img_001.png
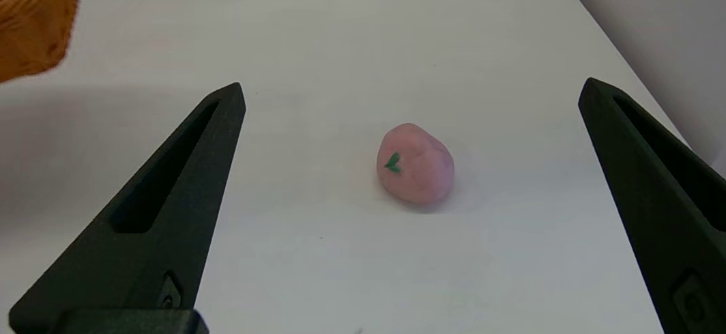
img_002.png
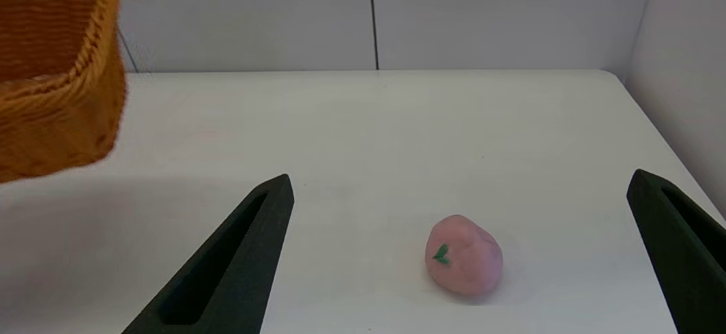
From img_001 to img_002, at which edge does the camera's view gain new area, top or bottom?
Top.
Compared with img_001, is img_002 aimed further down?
No.
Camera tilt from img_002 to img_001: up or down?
Down.
